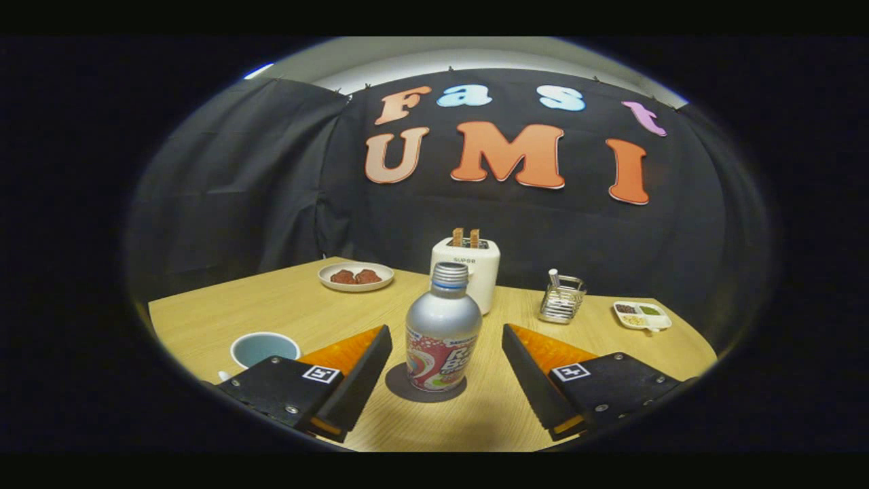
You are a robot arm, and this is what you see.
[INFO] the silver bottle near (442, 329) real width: 2.7 inches
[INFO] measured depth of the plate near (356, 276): 22.9 inches
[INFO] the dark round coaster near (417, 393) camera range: 8.5 inches
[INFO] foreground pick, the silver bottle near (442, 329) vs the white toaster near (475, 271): the silver bottle
